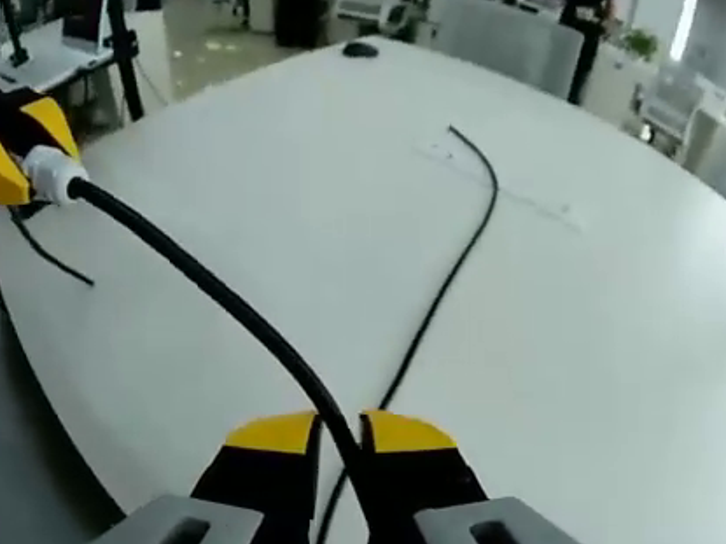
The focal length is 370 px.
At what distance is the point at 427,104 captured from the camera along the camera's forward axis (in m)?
0.699

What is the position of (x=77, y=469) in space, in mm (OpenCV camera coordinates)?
(-236, 181, 214)

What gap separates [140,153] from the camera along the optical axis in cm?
49.0

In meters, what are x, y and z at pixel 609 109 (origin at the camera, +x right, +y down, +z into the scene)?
(2.224, -1.339, 2.500)

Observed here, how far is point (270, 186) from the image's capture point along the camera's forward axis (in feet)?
1.518

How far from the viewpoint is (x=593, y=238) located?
471 millimetres

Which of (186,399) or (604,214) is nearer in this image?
(186,399)

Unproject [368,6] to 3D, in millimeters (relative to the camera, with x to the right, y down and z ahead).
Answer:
(95, -2140, 2443)

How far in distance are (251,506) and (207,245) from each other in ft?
1.191

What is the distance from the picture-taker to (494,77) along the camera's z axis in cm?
90.8

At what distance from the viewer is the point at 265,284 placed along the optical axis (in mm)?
360

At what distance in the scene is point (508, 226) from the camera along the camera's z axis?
1.517 ft

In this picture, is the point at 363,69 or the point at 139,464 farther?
the point at 363,69

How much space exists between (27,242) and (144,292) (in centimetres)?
22.8

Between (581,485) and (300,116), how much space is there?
0.663 m

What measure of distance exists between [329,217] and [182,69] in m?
3.321

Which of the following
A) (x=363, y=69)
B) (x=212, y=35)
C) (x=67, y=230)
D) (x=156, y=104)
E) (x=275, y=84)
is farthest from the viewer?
(x=212, y=35)

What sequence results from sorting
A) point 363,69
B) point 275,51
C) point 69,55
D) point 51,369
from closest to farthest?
1. point 51,369
2. point 69,55
3. point 363,69
4. point 275,51

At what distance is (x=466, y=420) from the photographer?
0.951 ft

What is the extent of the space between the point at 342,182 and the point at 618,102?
327.6cm

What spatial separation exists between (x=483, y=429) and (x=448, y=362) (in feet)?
0.232

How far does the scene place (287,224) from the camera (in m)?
0.419

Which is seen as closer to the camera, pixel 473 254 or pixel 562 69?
pixel 473 254
